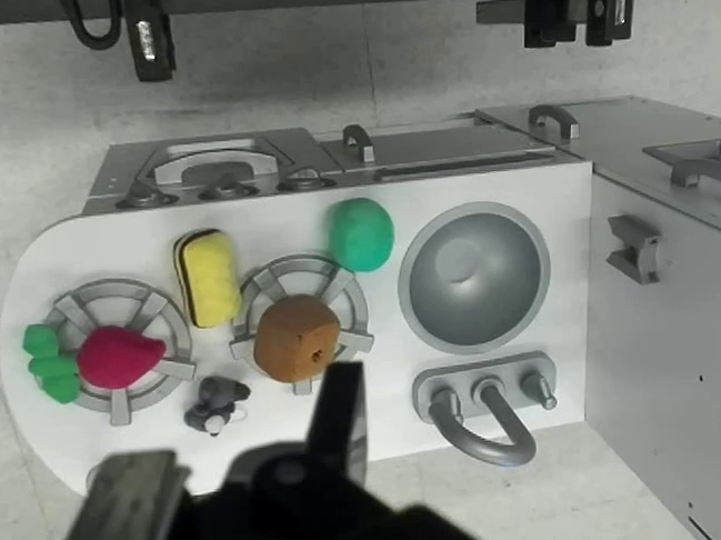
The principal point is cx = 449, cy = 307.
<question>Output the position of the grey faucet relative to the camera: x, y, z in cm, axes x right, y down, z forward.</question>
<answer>(4.3, 14.3, 79.9)</answer>
